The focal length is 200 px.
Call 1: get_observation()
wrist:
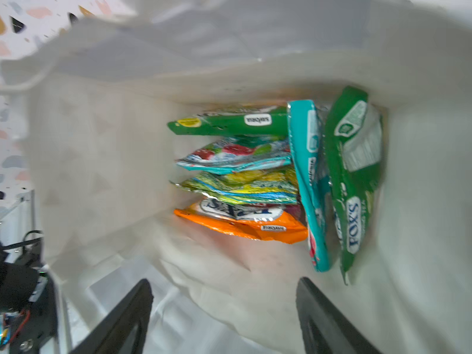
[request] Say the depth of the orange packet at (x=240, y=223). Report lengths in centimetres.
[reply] Estimated at 20.5 cm.
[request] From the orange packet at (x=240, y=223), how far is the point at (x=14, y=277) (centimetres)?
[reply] Looks like 37.5 cm.
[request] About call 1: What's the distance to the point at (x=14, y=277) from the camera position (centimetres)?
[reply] 29.0 cm, roughly.
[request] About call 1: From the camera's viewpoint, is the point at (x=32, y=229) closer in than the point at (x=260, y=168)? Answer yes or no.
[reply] no
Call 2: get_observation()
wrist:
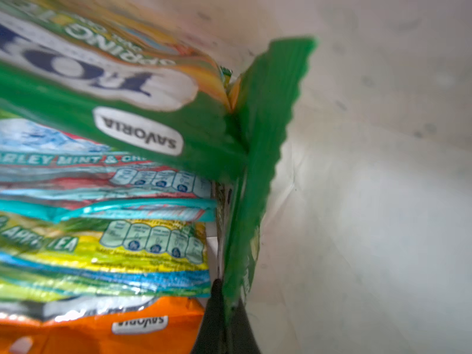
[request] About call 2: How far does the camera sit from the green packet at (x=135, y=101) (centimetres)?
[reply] About 6.2 cm.
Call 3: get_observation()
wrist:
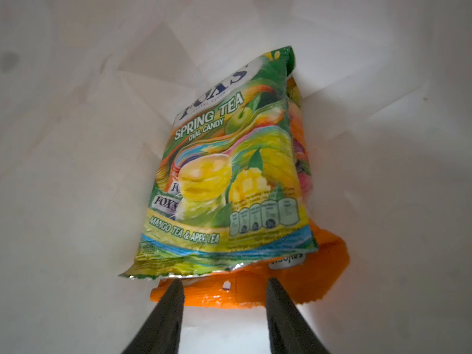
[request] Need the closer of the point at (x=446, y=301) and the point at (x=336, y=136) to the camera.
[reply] Going with the point at (x=446, y=301).
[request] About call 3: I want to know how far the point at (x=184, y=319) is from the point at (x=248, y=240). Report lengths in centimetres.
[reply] approx 9.6 cm
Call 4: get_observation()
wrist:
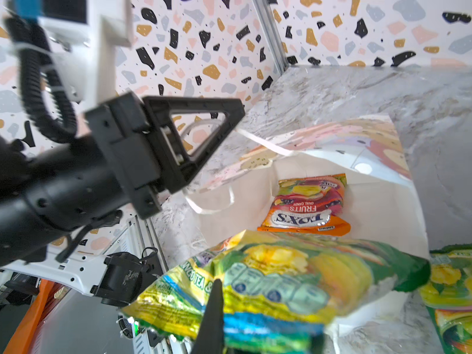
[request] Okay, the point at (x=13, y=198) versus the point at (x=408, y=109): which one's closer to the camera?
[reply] Looks like the point at (x=13, y=198).
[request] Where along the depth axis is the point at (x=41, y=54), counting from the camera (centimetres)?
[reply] It's roughly 11.3 cm from the lens.
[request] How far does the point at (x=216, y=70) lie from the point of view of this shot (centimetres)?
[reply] I'd estimate 66.8 cm.
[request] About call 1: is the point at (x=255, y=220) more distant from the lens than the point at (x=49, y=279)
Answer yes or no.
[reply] no
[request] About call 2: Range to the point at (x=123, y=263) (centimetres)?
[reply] Roughly 8.3 cm from the viewpoint.
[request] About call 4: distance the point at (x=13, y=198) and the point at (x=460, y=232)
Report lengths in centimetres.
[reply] ~46.9 cm
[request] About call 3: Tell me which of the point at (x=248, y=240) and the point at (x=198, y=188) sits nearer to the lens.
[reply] The point at (x=248, y=240).
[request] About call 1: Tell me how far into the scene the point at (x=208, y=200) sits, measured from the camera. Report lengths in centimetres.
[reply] That's 22.6 cm.
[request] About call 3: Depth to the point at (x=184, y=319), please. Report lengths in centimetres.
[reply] Maybe 15.1 cm.
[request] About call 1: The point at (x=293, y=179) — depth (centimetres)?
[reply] Roughly 18.7 cm.
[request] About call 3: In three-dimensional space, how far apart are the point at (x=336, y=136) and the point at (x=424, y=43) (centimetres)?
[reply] Approximately 7.6 cm.
